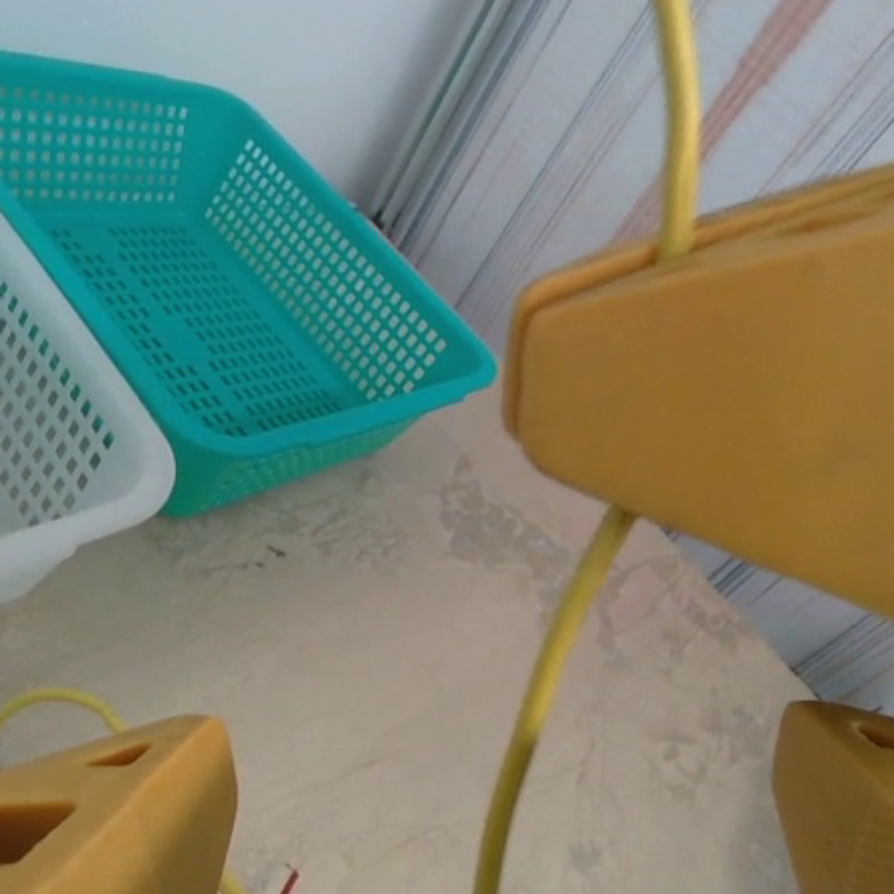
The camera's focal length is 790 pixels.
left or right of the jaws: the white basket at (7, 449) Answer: left
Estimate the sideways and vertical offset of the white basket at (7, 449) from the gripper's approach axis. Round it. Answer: 10 in to the left / 4 in down
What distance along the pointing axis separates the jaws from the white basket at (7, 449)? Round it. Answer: 11 in
